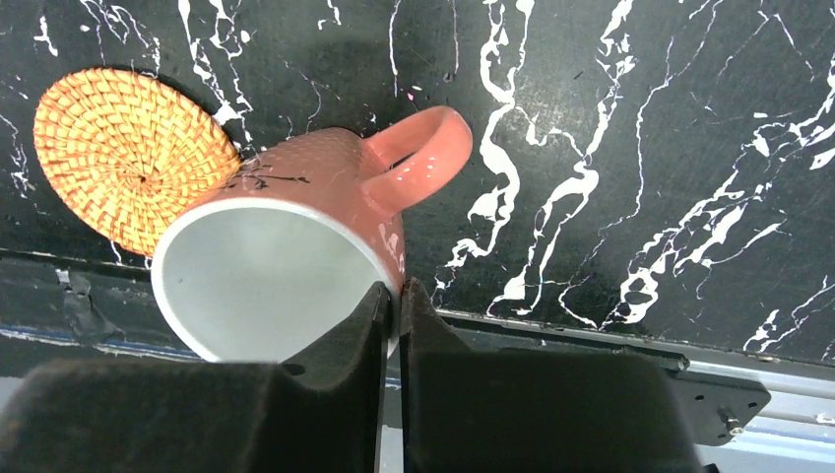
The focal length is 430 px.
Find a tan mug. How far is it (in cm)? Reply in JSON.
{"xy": [274, 255], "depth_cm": 17.6}
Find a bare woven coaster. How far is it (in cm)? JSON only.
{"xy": [137, 152], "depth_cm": 21.7}
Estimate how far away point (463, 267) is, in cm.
25.5
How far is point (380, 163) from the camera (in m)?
0.174
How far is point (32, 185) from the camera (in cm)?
23.5
